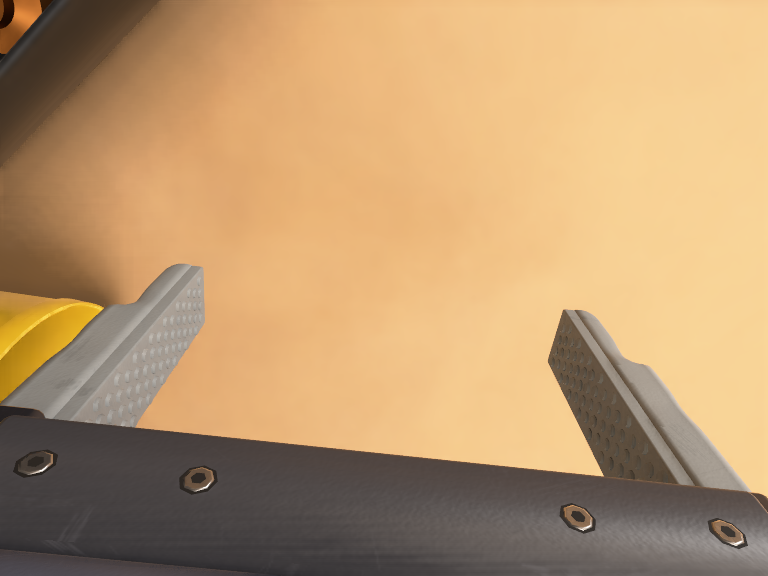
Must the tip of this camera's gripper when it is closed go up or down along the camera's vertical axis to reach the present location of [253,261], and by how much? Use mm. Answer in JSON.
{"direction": "up", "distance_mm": 19}

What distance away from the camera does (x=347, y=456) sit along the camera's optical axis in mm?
74

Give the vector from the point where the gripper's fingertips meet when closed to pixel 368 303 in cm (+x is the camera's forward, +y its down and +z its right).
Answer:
(5.4, -0.2, -0.6)

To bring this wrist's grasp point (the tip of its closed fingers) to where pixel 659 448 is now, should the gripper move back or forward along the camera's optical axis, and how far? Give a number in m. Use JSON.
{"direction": "back", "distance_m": 0.058}

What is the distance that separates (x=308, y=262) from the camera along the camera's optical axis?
0.689 ft

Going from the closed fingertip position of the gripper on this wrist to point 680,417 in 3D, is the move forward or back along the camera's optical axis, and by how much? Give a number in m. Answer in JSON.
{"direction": "back", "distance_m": 0.048}

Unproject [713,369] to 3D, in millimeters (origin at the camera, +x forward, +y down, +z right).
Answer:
(230, 36, 147)

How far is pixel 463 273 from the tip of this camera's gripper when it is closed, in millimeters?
60

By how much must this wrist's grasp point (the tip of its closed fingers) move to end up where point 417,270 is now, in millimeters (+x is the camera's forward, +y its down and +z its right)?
(48, -16, 14)

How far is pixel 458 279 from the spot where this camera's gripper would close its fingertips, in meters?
0.06

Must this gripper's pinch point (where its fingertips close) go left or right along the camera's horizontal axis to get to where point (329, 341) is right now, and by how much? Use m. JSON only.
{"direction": "left", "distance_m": 0.023}

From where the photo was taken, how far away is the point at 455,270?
0.21 meters

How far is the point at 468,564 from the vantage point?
0.06 meters

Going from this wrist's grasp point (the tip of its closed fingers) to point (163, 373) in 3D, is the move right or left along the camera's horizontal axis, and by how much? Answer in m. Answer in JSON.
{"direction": "left", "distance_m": 0.056}

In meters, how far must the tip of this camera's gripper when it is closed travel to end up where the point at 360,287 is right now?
0.05

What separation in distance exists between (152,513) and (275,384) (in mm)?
176

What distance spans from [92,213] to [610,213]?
0.20m

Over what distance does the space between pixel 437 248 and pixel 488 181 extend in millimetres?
33

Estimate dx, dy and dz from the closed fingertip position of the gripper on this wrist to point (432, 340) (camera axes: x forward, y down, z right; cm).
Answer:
(6.2, 1.4, 2.2)

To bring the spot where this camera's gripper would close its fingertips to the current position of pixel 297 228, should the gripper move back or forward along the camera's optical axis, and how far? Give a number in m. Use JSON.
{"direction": "forward", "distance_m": 0.040}
